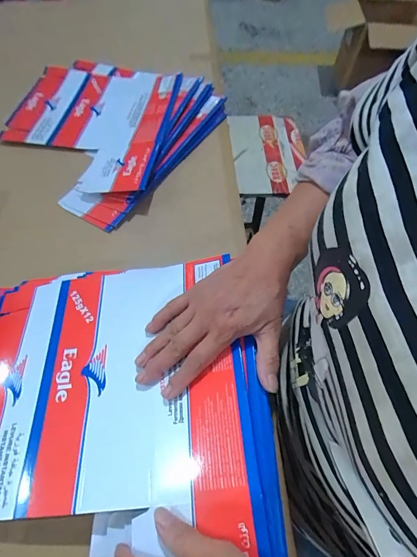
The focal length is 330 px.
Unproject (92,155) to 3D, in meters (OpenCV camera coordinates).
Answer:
(-0.200, -0.212, 0.567)

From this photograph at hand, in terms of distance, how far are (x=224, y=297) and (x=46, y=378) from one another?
0.651ft

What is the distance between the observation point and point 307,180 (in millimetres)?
343

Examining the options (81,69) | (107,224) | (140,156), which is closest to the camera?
(107,224)

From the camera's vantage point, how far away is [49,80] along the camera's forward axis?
0.695m

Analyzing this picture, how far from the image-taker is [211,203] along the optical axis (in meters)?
0.535

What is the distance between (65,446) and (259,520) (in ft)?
0.576

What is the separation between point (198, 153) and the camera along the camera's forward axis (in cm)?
56.9

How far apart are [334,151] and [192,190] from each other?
24.8 centimetres

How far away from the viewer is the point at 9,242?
1.601 ft

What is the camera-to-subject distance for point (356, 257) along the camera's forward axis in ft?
0.547

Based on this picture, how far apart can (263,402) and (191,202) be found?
0.346 meters

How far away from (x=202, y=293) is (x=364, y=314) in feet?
0.595

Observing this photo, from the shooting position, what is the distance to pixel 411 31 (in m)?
1.709

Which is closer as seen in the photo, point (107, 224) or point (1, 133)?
point (107, 224)

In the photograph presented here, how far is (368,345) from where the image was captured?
151mm

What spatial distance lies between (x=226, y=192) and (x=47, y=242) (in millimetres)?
295

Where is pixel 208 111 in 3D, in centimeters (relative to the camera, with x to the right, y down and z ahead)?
(-0.1, -31.2, 62.0)

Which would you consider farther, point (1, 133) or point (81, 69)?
point (81, 69)

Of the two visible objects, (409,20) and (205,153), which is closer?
(205,153)

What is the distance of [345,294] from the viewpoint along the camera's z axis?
0.170m

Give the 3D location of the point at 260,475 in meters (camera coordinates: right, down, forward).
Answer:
(0.040, 0.151, 0.246)

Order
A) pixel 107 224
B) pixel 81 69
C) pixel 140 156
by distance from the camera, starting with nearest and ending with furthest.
pixel 107 224, pixel 140 156, pixel 81 69
